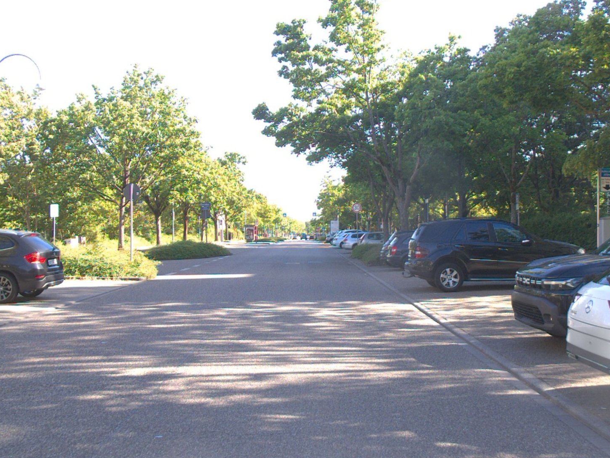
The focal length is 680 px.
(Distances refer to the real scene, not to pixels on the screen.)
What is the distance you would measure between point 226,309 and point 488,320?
16.6 feet

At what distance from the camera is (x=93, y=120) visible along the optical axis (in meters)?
40.3

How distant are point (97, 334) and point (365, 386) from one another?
5.23 metres

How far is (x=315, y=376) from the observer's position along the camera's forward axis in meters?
7.20

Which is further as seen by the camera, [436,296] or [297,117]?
[297,117]

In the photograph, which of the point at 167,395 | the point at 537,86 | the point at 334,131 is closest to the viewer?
the point at 167,395

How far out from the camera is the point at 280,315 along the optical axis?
41.0ft

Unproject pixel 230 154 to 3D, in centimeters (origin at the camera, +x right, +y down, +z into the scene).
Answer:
(-841, -800, 7753)

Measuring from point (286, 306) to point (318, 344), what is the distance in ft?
15.9

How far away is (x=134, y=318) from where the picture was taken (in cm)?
1210

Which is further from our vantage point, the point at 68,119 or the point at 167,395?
the point at 68,119

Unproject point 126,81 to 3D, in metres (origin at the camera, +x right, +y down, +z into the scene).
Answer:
(-10.90, -8.55, 42.07)

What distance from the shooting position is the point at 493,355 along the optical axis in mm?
8546

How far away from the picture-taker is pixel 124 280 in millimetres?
21093

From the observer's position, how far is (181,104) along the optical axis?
46.9 meters

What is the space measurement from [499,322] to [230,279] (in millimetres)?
11448

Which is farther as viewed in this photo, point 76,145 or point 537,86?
point 76,145

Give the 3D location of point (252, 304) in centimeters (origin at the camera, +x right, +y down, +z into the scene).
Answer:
(-111, 152, 1449)

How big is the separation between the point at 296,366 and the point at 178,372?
4.26ft

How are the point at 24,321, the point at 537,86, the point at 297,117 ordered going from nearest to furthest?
1. the point at 24,321
2. the point at 537,86
3. the point at 297,117

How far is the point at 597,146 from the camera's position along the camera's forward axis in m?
20.9

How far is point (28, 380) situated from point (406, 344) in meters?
4.73

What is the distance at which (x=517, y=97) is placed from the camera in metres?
17.1
